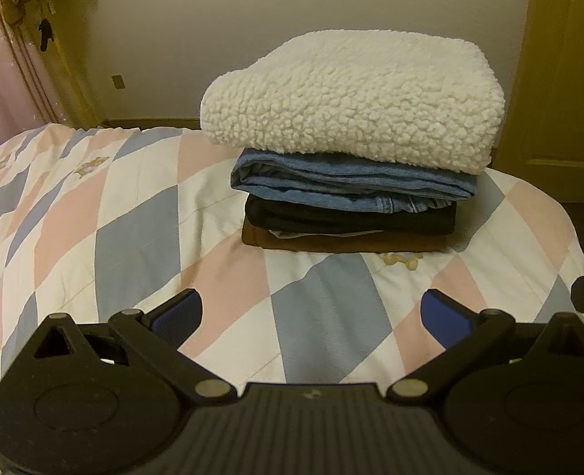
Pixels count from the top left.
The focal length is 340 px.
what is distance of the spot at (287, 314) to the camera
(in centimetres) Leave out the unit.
35.0
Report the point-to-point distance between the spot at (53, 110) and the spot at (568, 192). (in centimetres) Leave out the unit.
249.4
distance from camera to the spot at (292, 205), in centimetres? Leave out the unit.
34.5
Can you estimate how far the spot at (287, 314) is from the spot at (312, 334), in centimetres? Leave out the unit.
3.5
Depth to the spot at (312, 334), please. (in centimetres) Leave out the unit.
33.2
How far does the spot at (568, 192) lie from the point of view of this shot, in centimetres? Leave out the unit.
101.9
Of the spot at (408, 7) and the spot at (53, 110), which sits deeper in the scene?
spot at (53, 110)
